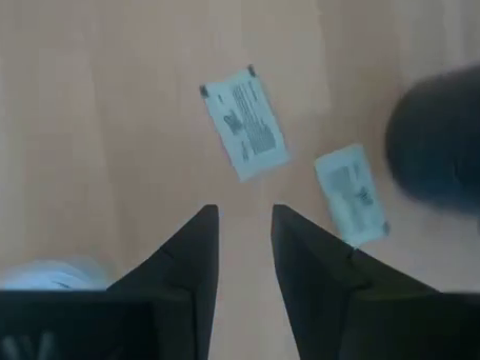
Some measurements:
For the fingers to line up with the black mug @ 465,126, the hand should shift 11.1 cm right.
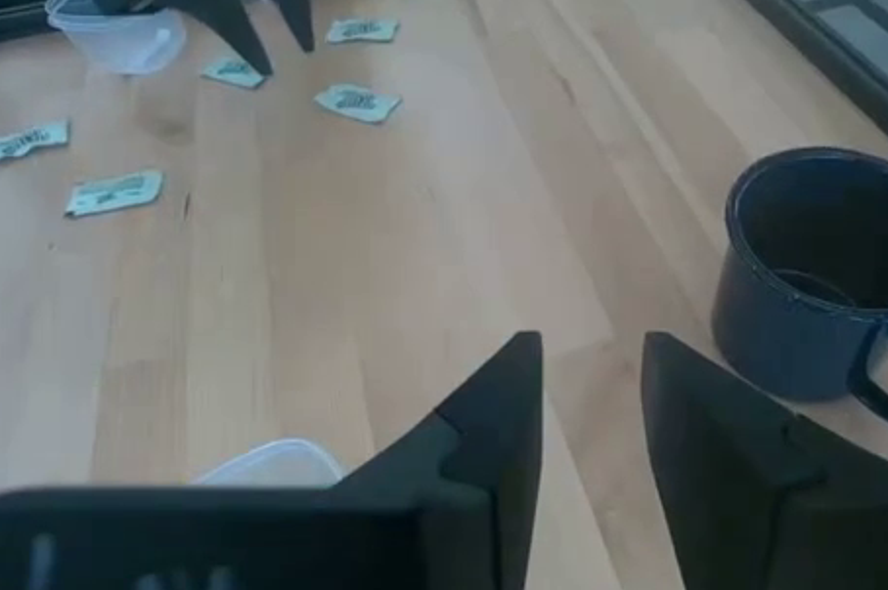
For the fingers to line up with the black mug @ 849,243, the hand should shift 15.7 cm right.
